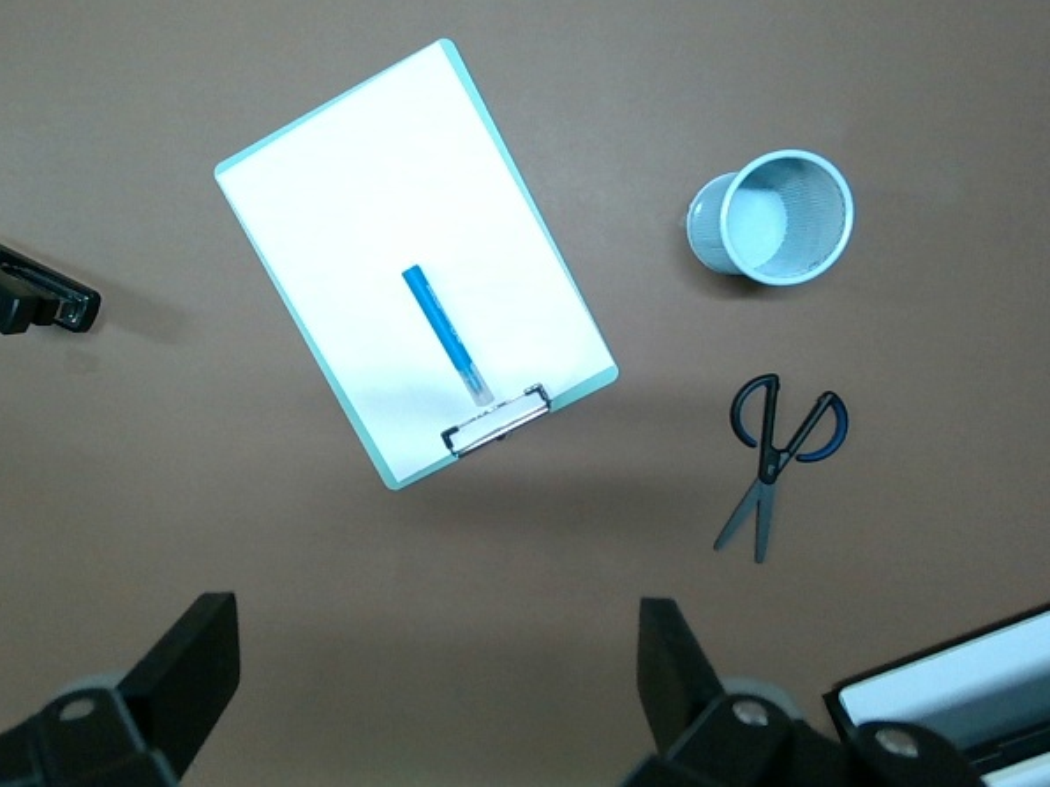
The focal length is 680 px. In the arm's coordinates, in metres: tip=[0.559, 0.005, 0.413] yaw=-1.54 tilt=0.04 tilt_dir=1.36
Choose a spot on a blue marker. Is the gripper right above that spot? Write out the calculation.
Blue marker: pixel (441, 324)
Where the gripper would land: (490, 385)
Error right in the image ≈ -0.038 m
Error up in the image ≈ 0.052 m
Image right, in the arm's axes = (cos(yaw), sin(yaw)) = (cos(-1.54), sin(-1.54)) = (0.031, -1.000)
Image up, in the arm's axes = (-sin(yaw), cos(yaw)) = (1.000, 0.031)
Move = error right × image right + error up × image up = -0.038 × (0.031, -1.000) + 0.052 × (1.000, 0.031) = (0.051, 0.040) m
Target = tip + move = (0.559, 0.005) + (0.051, 0.040) = (0.610, 0.045) m
Length of the move = √(0.051² + 0.040²) = 0.065 m
Lined up (within 0.02 m)? 0.065 ≥ 0.02, so no
